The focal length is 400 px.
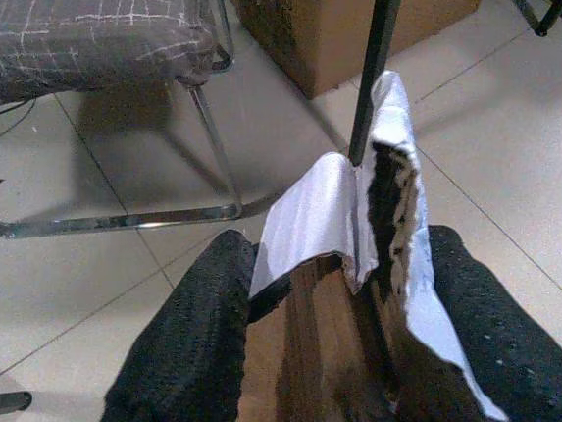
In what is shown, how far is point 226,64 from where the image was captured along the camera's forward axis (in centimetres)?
83.1

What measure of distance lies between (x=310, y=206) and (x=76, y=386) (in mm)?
657

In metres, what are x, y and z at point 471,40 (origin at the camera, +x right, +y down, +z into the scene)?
(0.408, -0.365, 0.841)

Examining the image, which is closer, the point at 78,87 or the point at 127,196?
the point at 78,87

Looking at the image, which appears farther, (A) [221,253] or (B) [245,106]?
(B) [245,106]

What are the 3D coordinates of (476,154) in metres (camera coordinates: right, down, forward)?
(0.370, -0.107, 0.742)

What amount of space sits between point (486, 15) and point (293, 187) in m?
0.97

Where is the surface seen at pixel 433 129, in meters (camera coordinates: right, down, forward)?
(0.295, -0.159, 0.765)

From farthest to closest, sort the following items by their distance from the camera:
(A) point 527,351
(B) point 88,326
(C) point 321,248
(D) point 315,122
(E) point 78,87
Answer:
(D) point 315,122 → (B) point 88,326 → (E) point 78,87 → (C) point 321,248 → (A) point 527,351

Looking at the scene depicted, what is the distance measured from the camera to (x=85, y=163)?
0.75 m

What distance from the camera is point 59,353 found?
2.038 ft

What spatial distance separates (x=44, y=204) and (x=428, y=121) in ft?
2.41

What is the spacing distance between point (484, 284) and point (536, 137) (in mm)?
848

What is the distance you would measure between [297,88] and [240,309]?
79.4 centimetres

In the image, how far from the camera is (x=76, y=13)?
32.8 centimetres

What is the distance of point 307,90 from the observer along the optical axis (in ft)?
2.67

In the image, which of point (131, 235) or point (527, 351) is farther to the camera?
point (131, 235)

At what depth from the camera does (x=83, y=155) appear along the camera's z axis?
760mm

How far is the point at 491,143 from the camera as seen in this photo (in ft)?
2.47

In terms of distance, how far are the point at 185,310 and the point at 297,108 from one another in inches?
29.94

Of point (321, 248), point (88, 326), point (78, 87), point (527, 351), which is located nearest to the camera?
point (527, 351)

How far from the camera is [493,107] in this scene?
0.79 metres

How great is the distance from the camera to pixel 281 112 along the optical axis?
79.0 cm
